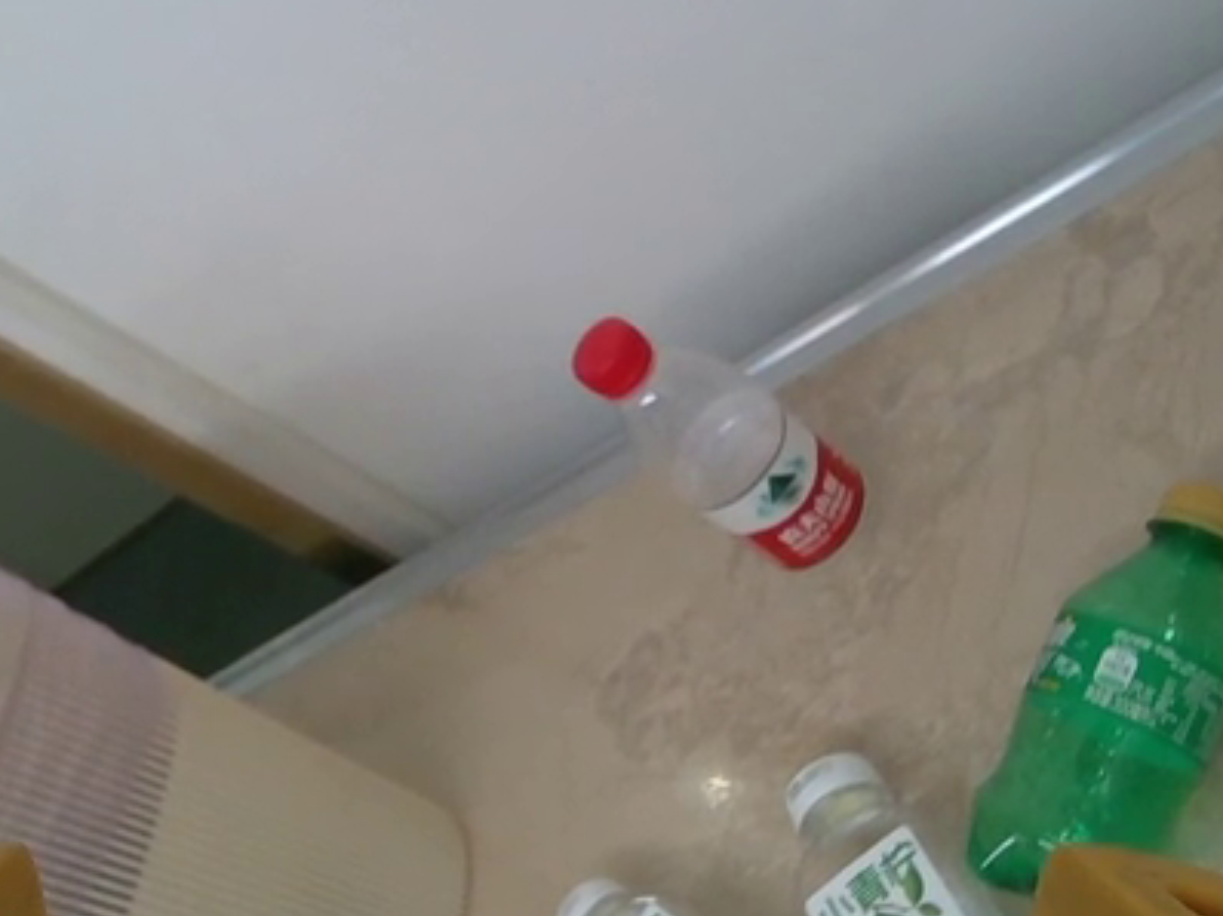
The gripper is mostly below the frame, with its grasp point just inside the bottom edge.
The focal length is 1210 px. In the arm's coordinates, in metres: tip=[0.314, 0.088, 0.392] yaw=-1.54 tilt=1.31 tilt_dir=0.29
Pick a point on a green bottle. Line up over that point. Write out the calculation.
Green bottle: at (1132, 687)
Spot straight below the gripper: below the image
Offset right in the image ≈ -0.037 m
Offset up in the image ≈ 0.174 m
Image right, in the arm's axes = (cos(yaw), sin(yaw)) = (cos(-1.54), sin(-1.54)) = (0.031, -1.000)
Image up, in the arm's axes = (-sin(yaw), cos(yaw)) = (1.000, 0.031)
Move = offset right × image right + offset up × image up = -0.037 × (0.031, -1.000) + 0.174 × (1.000, 0.031) = (0.173, 0.042) m
New position = tip + move = (0.314, 0.088) + (0.173, 0.042) = (0.487, 0.130) m
Length of the move = √(0.173² + 0.042²) = 0.178 m
Lined up to begin with (within 0.02 m)? 0.178 ≥ 0.02, so no
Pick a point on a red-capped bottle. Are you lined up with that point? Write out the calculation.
Red-capped bottle: at (742, 459)
Spot straight below the gripper: below the image
Offset right in the image ≈ -0.145 m
Offset up in the image ≈ 0.318 m
Image right, in the arm's axes = (cos(yaw), sin(yaw)) = (cos(-1.54), sin(-1.54)) = (0.031, -1.000)
Image up, in the arm's axes = (-sin(yaw), cos(yaw)) = (1.000, 0.031)
Move = offset right × image right + offset up × image up = -0.145 × (0.031, -1.000) + 0.318 × (1.000, 0.031) = (0.314, 0.155) m
New position = tip + move = (0.314, 0.088) + (0.314, 0.155) = (0.628, 0.243) m
Length of the move = √(0.314² + 0.155²) = 0.350 m
Lined up (within 0.02 m)? 0.350 ≥ 0.02, so no
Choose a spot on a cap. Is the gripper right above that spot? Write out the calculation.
Cap: at (613, 351)
Spot straight below the gripper: below the image
Offset right in the image ≈ -0.149 m
Offset up in the image ≈ 0.328 m
Image right, in the arm's axes = (cos(yaw), sin(yaw)) = (cos(-1.54), sin(-1.54)) = (0.031, -1.000)
Image up, in the arm's axes = (-sin(yaw), cos(yaw)) = (1.000, 0.031)
Move = offset right × image right + offset up × image up = -0.149 × (0.031, -1.000) + 0.328 × (1.000, 0.031) = (0.323, 0.159) m
New position = tip + move = (0.314, 0.088) + (0.323, 0.159) = (0.637, 0.247) m
Length of the move = √(0.323² + 0.159²) = 0.360 m
Lined up (within 0.02 m)? 0.360 ≥ 0.02, so no
